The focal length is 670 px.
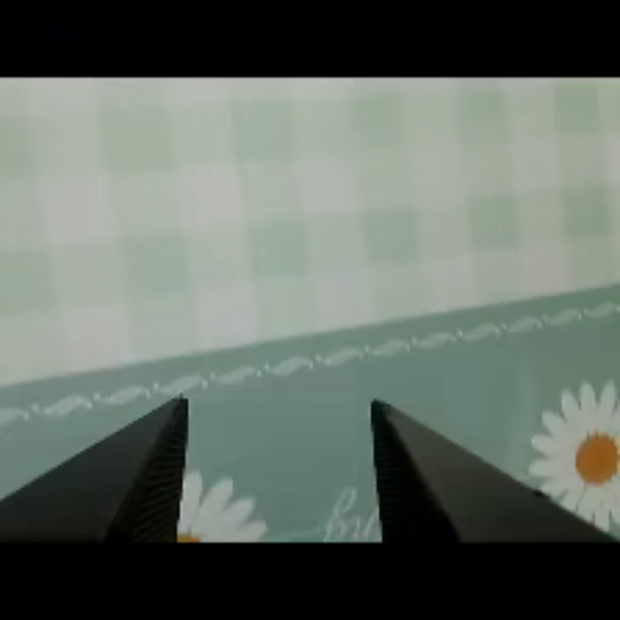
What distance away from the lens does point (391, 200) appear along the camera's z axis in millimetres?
442

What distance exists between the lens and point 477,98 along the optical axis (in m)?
0.46

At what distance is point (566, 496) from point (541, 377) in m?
0.09

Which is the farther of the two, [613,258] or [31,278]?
[613,258]

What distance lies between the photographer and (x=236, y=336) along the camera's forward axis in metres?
0.41

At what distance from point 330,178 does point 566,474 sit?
27.6cm

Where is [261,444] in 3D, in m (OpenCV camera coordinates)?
(-0.017, 0.078, 0.421)

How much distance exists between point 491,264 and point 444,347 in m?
0.07

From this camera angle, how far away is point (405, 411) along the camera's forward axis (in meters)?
0.45

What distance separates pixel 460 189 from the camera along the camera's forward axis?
1.497 ft

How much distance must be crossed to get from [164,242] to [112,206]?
37mm

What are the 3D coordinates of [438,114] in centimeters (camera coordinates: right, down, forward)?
(10.1, -13.9, 44.8)

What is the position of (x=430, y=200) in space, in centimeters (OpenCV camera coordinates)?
(9.6, -8.1, 45.0)

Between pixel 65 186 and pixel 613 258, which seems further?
pixel 613 258

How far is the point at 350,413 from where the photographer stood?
1.437 feet

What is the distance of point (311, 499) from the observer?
43.1 centimetres

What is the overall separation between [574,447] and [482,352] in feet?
0.34

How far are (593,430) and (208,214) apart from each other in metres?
0.32

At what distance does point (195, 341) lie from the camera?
0.41 m

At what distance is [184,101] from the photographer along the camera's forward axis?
40.0cm
